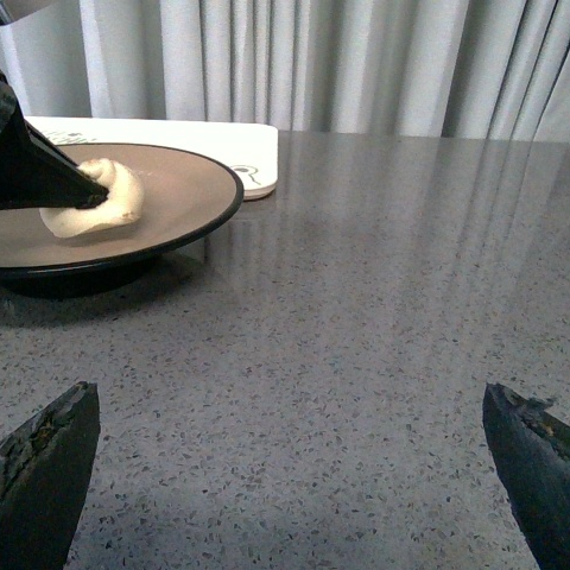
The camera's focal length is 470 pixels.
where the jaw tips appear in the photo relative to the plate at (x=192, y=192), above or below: Below.
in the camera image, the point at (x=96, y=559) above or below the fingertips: Below.
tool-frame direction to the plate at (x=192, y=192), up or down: Down.
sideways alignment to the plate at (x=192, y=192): Left: 4.3 centimetres.
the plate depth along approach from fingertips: 23.7 centimetres.
